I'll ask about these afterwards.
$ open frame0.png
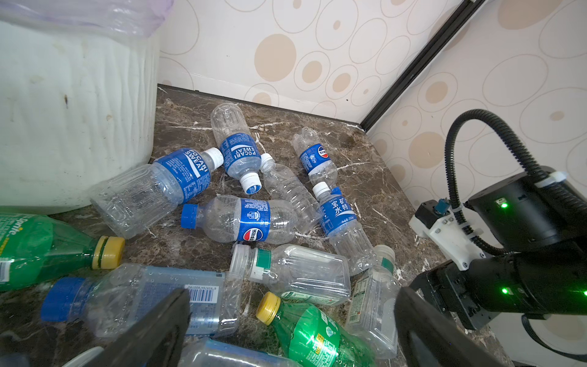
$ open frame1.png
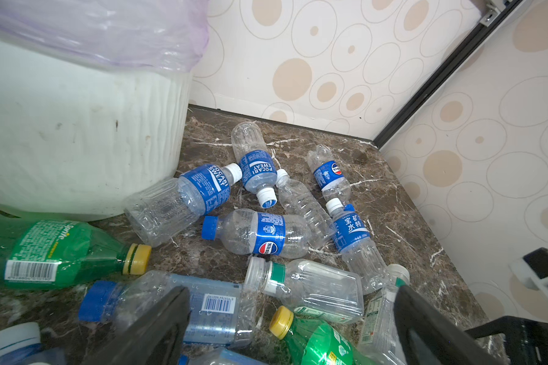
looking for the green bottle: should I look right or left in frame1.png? left
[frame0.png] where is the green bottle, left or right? left
